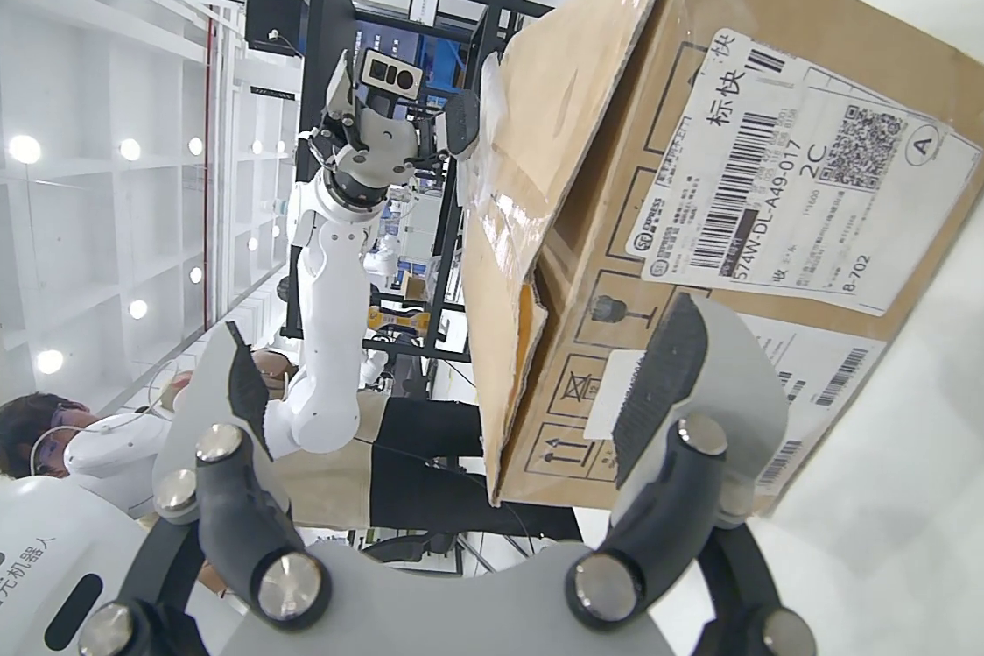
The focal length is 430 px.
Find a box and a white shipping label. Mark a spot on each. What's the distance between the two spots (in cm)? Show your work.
Box: at (836, 143), depth: about 14.4 cm
White shipping label: at (793, 181), depth: about 14.9 cm
Offset across the image: about 1.8 cm
Depth offset = 14.9 - 14.4 = 0.5 cm
Distance = sqrt(offset across the image^2 + depth offset^2) = sqrt(1.8^2 + 0.5^2) = 1.9 cm
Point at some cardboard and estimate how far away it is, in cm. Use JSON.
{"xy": [595, 81], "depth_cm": 14.7}
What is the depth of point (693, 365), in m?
0.08
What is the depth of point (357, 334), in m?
0.56
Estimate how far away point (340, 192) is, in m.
0.43
